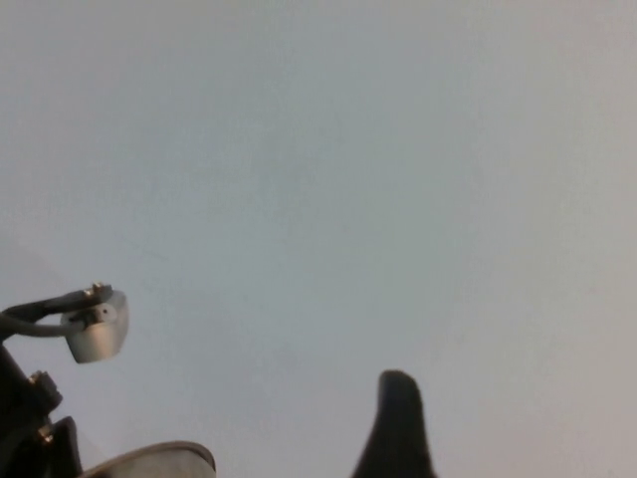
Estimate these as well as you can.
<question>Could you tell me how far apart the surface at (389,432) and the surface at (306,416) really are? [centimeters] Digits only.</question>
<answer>46.1</answer>
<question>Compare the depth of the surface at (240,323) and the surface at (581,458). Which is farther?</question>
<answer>surface at (240,323)</answer>
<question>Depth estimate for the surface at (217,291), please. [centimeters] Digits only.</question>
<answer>60.9</answer>
